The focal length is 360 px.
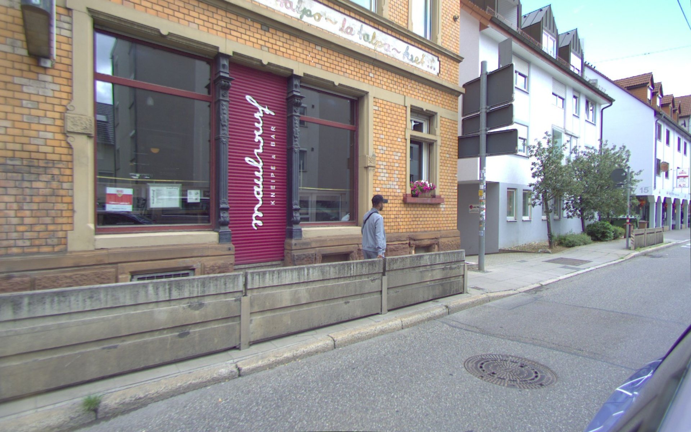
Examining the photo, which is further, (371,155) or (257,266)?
(371,155)

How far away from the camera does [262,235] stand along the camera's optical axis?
6044 millimetres

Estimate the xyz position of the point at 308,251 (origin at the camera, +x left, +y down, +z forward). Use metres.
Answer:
(0.57, 0.66, 6.26)

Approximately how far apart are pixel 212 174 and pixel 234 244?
1.11 m

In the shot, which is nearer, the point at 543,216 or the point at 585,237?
the point at 585,237

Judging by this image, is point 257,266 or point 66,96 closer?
point 66,96

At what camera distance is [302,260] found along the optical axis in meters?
6.21

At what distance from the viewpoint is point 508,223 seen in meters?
15.3

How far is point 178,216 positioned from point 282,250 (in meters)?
1.83

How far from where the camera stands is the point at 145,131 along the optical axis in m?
10.7

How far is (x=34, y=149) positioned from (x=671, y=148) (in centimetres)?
4165

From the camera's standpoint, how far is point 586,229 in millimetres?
18094

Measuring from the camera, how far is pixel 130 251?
4572 millimetres

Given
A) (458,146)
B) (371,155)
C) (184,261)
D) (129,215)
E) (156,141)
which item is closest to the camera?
(184,261)

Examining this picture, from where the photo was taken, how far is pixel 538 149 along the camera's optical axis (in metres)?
15.2

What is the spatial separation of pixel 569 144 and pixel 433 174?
13173 millimetres

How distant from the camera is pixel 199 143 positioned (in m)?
6.24

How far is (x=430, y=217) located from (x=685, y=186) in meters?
40.4

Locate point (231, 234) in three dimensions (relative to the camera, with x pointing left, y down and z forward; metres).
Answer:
(1.66, 0.32, 5.41)

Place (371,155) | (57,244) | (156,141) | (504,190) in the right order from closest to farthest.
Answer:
(57,244)
(371,155)
(156,141)
(504,190)

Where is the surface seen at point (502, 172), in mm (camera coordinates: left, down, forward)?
(-6735, -1575, 14923)

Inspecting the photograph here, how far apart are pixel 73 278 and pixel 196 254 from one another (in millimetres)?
1415

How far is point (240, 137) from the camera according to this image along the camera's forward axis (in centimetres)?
576
